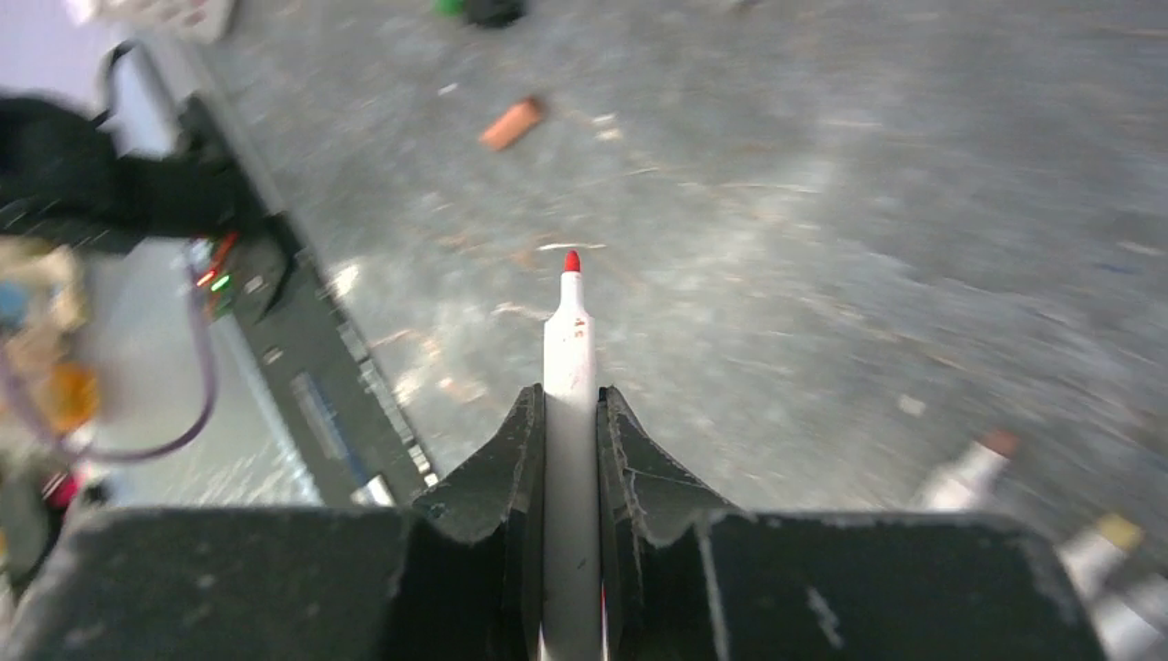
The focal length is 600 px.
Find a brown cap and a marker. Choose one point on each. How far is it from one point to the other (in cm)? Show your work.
Brown cap: at (521, 117), depth: about 28.0 cm
Marker: at (955, 489), depth: about 18.8 cm
Offset in the image plane: about 21.1 cm
Depth offset = 28.0 - 18.8 = 9.2 cm
Straight-line distance = sqrt(offset in the image plane^2 + depth offset^2) = sqrt(21.1^2 + 9.2^2) = 23.0 cm
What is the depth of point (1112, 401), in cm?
17.1
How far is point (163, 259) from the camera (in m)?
0.556
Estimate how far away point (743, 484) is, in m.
0.239
